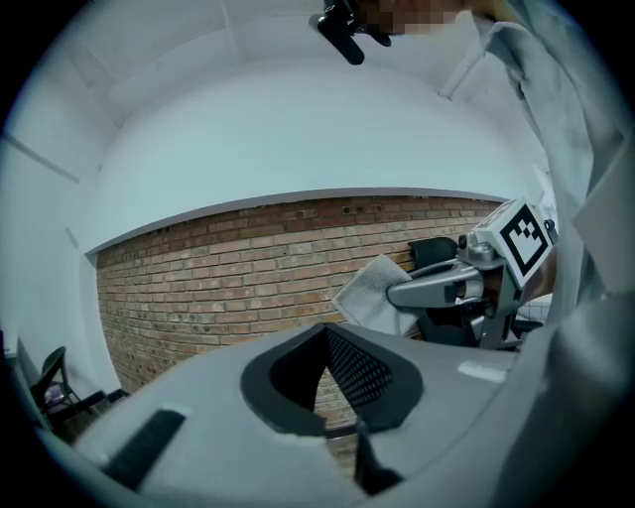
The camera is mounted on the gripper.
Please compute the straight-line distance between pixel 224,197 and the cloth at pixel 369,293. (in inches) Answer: 27.4
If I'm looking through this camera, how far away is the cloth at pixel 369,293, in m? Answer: 0.174
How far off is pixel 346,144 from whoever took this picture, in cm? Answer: 64.1
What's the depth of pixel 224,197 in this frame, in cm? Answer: 57.8
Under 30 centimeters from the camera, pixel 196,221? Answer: no
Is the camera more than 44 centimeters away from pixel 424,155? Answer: yes
